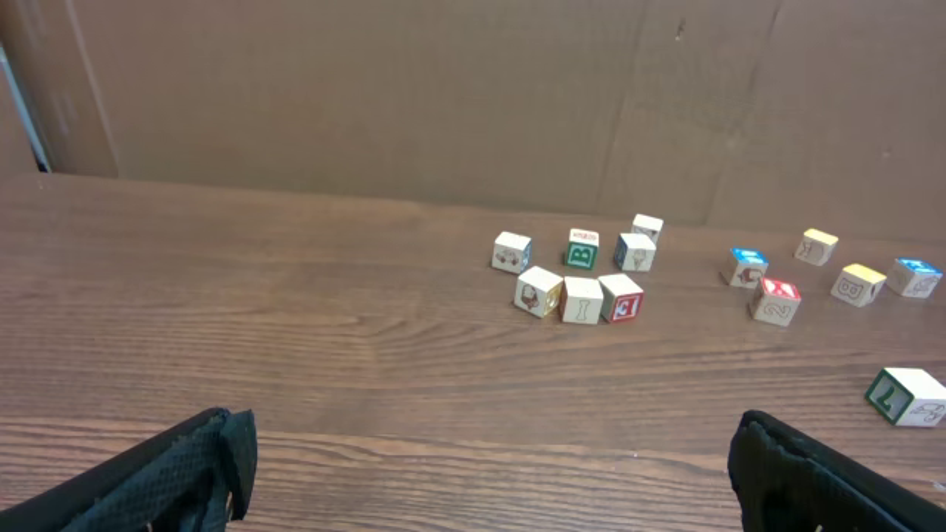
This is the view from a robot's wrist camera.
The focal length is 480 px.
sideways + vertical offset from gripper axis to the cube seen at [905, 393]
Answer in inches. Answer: 11.9 inches to the right and 6.1 inches down
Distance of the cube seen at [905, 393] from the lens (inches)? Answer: 13.1 inches
